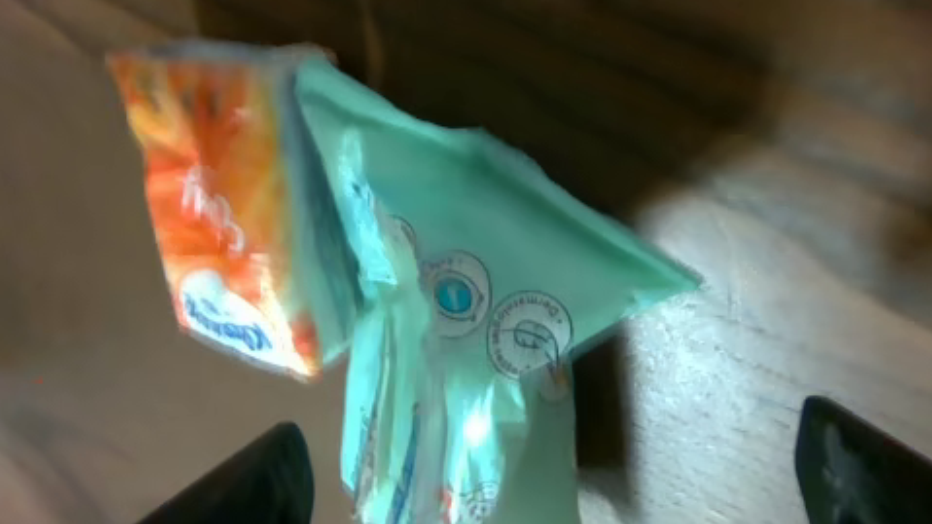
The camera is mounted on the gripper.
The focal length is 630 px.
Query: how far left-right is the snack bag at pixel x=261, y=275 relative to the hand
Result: Left by 5.8 cm
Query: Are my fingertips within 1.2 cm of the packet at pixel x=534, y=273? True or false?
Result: False
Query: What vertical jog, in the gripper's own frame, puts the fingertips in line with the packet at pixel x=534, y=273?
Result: Up by 2.3 cm
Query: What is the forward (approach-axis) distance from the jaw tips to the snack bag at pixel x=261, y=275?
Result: 4.6 cm
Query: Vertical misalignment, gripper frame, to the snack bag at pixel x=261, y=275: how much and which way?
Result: Up by 0.7 cm
